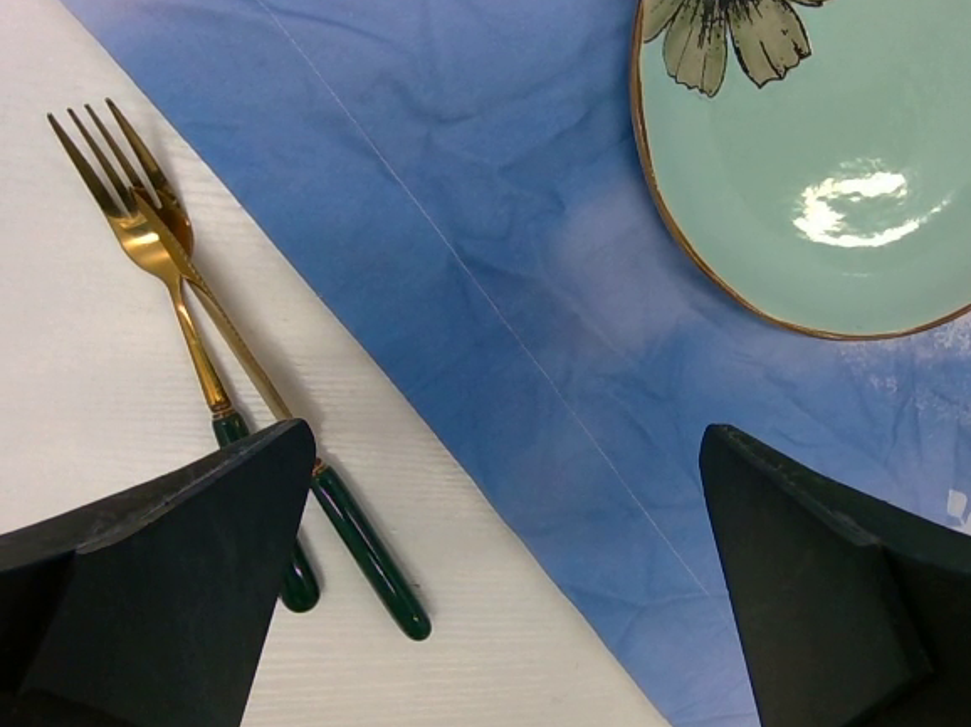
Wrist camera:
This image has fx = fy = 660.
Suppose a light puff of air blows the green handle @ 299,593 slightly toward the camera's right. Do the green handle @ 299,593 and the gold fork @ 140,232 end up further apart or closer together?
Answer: further apart
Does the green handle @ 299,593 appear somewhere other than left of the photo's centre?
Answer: no
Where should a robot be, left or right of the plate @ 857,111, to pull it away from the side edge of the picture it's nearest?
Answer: left
